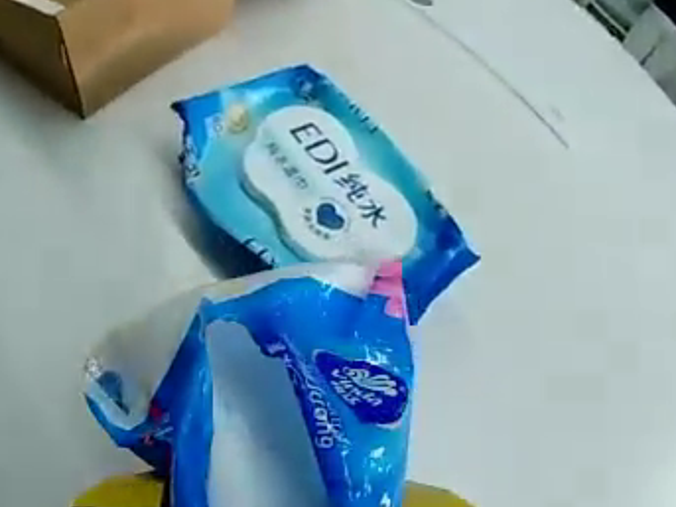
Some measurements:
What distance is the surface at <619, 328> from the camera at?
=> 29.5 centimeters
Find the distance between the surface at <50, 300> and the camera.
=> 18.5 centimeters
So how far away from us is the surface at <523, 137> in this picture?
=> 36.0 centimeters
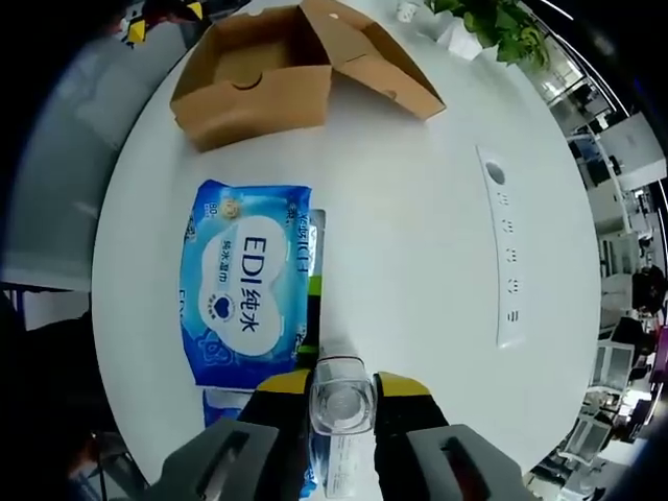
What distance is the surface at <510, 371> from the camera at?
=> 22.9 centimeters
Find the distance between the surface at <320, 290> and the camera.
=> 20.0 centimeters
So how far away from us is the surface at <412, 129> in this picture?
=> 24.0 centimeters
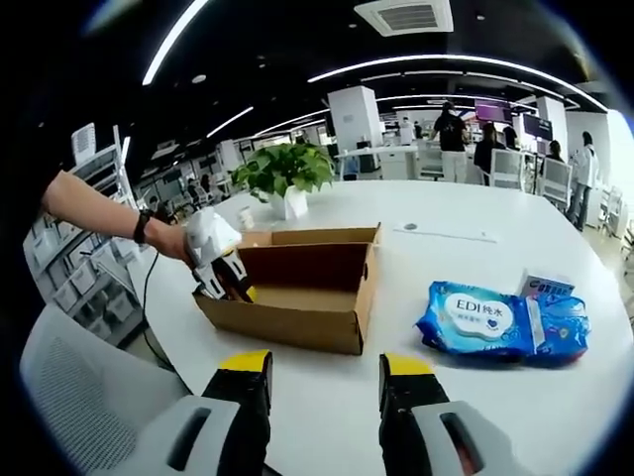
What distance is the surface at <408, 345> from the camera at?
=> 25.6 centimeters
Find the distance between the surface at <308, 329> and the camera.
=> 26.0 centimeters
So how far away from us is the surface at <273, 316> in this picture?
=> 26.6 centimeters
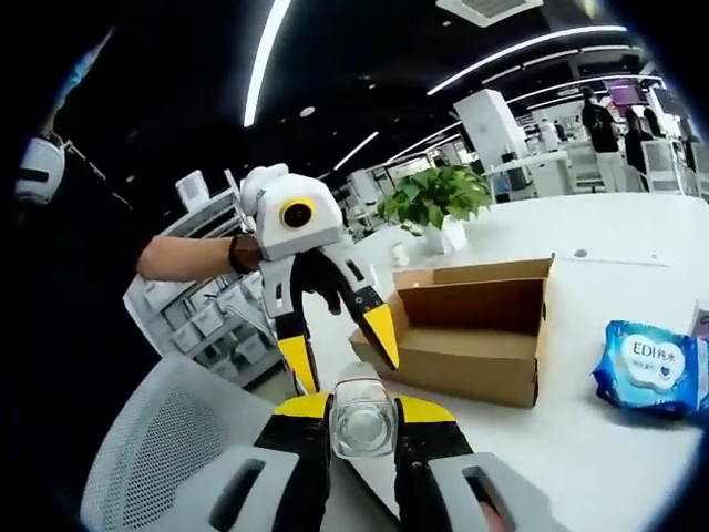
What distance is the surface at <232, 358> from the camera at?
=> 215.1 centimeters
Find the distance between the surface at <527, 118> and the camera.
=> 370.7 centimeters
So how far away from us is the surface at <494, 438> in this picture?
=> 19.6 centimeters
